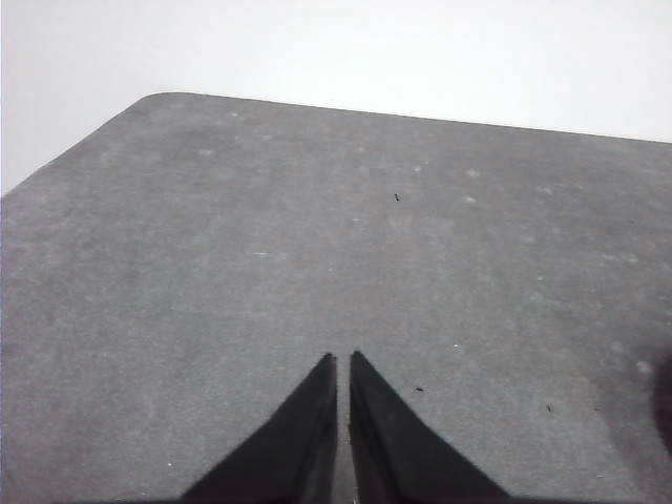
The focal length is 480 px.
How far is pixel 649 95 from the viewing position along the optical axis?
68.6cm

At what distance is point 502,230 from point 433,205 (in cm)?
7.0

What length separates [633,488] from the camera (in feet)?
0.764

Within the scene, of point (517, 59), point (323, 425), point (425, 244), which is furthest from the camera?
point (517, 59)

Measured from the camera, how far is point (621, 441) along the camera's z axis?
256 mm

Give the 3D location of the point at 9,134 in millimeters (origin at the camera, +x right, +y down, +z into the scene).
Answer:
(-501, -177, 716)

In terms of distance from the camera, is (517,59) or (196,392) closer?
(196,392)

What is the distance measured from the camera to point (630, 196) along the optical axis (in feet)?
1.758

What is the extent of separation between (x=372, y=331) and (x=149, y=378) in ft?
0.442

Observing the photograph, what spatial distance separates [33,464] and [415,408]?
185mm

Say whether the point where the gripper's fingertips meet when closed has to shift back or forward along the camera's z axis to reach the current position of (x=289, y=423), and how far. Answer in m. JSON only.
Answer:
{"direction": "back", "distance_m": 0.036}

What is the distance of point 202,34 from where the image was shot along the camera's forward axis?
0.647m

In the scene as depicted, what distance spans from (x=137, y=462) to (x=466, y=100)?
63.1 cm

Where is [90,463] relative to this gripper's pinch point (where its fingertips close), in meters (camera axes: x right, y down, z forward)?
(-0.116, 0.066, 0.094)

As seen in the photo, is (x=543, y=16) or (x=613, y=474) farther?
(x=543, y=16)

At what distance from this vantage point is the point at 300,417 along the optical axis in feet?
0.293

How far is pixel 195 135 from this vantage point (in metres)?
0.568

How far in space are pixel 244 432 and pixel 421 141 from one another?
1.573 ft

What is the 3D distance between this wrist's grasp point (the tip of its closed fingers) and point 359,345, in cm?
17.7

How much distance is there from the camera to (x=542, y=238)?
0.436m

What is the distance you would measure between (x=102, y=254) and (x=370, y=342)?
208mm

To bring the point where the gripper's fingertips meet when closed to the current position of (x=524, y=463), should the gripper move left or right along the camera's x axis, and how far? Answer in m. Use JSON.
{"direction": "right", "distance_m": 0.089}

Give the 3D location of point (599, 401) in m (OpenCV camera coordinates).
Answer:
(0.148, 0.087, 0.278)

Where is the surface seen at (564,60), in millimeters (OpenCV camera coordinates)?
(303, -265, 660)

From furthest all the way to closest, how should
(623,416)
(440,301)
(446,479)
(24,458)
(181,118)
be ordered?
1. (181,118)
2. (440,301)
3. (623,416)
4. (24,458)
5. (446,479)

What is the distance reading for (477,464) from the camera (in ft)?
0.775

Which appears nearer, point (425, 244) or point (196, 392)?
point (196, 392)
